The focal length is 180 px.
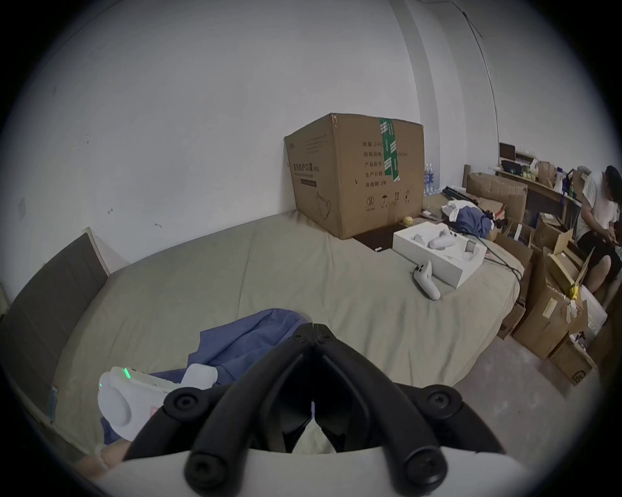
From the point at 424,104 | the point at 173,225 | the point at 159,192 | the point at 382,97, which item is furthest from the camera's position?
the point at 424,104

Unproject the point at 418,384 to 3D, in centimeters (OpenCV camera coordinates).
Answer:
(18.3, 23.3, 22.3)

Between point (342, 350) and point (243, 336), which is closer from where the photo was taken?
point (342, 350)

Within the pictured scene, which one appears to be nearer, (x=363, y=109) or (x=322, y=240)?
(x=322, y=240)

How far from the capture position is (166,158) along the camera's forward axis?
77.0 cm

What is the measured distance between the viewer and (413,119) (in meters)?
1.27

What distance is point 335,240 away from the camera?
29.38 inches

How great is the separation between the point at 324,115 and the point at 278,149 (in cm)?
39.8

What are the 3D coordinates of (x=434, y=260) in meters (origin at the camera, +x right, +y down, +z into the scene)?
(0.353, 0.033, 0.450)

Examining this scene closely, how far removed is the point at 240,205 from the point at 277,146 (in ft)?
1.43

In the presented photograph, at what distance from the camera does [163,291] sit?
1.800ft

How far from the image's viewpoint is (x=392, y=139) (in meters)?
0.64

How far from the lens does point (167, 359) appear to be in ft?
0.98

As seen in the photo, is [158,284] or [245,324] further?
[158,284]

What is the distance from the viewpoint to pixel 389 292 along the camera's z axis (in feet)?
1.45

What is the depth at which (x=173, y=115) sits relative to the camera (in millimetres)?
674

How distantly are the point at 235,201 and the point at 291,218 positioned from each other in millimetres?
371

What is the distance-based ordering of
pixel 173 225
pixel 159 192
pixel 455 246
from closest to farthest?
pixel 455 246 → pixel 159 192 → pixel 173 225

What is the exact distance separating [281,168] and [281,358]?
116.5 cm

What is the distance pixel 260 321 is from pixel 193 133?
3.503 feet

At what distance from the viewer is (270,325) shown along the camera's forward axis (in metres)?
0.39

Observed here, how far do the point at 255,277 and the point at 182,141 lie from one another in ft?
3.03

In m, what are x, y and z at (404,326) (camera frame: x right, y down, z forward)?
(0.200, 0.166, 0.339)
